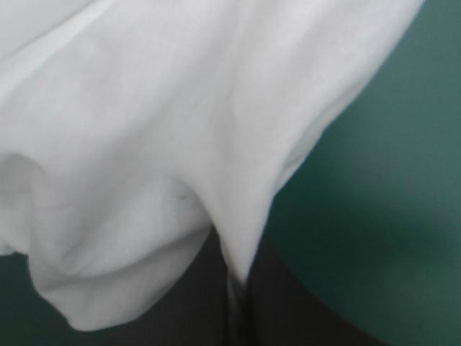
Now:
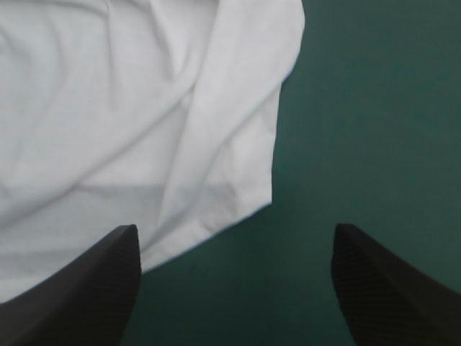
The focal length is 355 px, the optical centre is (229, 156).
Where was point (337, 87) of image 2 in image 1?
out of view
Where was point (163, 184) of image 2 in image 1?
out of view
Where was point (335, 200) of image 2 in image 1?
out of view
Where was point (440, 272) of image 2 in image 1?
out of view
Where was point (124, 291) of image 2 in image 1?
on the gripper
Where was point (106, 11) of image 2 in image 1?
out of view
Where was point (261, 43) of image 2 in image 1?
out of view
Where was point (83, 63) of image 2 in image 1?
out of view
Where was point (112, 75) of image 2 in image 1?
out of view
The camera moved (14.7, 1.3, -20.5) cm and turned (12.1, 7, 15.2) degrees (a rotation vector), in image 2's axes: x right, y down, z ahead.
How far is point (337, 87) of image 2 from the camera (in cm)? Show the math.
Match in image 1: out of view, so can't triangulate
Depth by eye ≈ 31.6 cm
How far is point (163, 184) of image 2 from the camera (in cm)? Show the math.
Match in image 1: out of view, so can't triangulate
Depth by eye ≈ 31.4 cm
